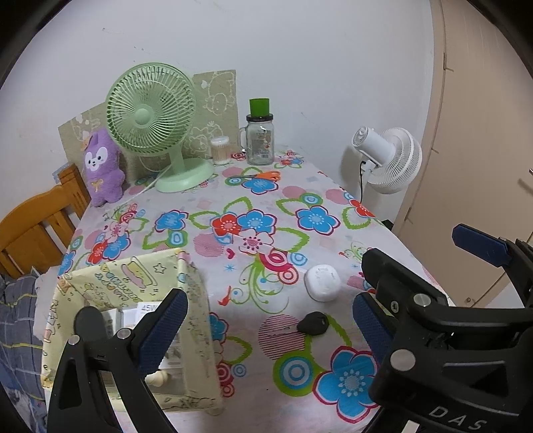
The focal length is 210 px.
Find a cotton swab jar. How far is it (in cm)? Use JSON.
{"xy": [221, 151], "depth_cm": 54.5}
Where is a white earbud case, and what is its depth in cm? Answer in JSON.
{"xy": [322, 282], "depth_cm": 25.4}
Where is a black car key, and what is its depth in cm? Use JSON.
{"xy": [313, 323], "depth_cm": 22.4}
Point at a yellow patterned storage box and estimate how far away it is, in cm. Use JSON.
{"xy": [140, 276], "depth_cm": 19.7}
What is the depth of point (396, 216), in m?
1.305
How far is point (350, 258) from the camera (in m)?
0.305
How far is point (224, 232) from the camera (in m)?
0.351
